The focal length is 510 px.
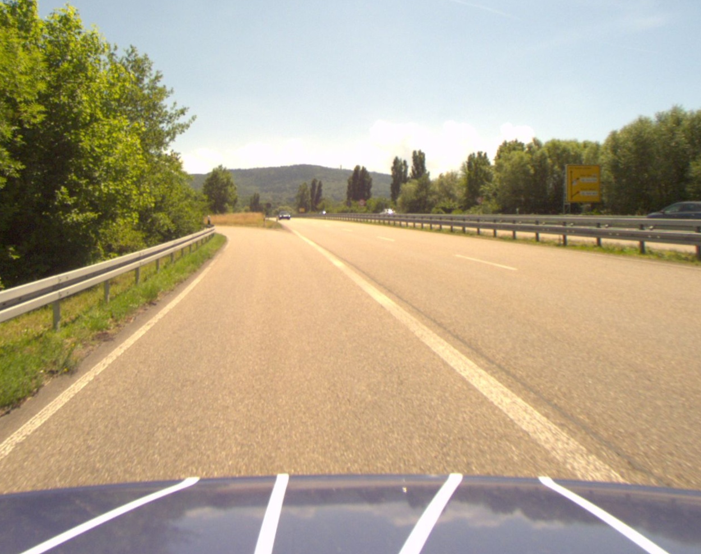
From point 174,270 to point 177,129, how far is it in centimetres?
846

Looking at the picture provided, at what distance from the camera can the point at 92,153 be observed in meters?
10.0

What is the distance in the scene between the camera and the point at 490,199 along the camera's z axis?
72914 mm

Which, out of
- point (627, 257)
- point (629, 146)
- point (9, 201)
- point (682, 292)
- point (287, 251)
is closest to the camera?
point (9, 201)

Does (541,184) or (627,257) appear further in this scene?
(541,184)

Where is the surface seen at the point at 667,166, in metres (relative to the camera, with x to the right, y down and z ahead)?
(23.57, -8.57, 41.66)

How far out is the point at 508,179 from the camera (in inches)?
2395

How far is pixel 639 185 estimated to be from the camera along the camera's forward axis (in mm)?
44215

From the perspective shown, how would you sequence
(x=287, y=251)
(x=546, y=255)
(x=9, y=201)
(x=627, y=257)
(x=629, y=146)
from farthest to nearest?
(x=629, y=146)
(x=287, y=251)
(x=546, y=255)
(x=627, y=257)
(x=9, y=201)

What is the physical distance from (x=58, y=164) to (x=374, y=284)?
23.7ft

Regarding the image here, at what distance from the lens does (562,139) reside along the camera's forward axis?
5993 cm

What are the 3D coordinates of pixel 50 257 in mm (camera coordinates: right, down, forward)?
(-7251, -440, 11462)

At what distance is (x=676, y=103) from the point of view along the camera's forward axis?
45.1m

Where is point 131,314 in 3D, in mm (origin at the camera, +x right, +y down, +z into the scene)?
(-3505, 593, 7794)

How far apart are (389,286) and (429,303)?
6.41 feet

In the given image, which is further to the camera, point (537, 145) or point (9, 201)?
point (537, 145)

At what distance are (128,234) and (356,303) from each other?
990cm

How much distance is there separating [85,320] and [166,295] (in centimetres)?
243

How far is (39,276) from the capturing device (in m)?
9.56

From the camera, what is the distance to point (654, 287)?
35.1 feet

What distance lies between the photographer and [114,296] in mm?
9860

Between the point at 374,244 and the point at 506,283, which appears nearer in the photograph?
the point at 506,283

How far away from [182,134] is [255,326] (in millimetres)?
14244
